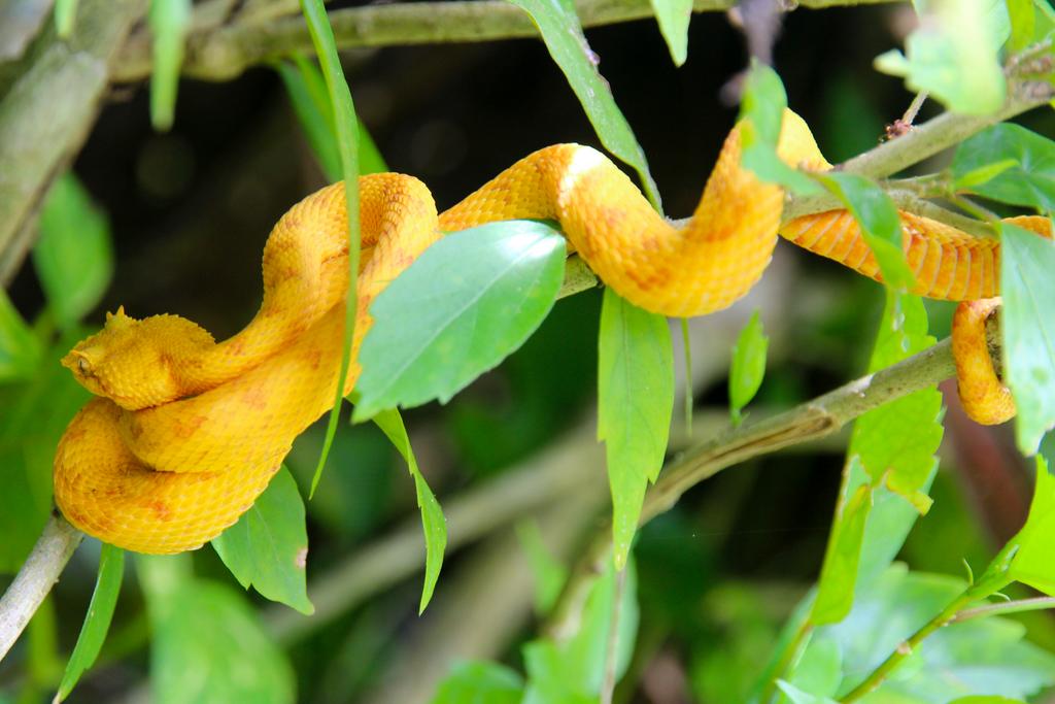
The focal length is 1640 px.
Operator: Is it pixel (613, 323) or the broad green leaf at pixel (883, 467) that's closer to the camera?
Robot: pixel (613, 323)
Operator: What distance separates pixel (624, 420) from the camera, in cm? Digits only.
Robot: 30.3
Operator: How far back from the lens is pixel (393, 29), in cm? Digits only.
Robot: 40.6
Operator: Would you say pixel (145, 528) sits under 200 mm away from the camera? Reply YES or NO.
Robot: NO
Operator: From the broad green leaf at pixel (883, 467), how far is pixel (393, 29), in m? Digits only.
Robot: 0.161
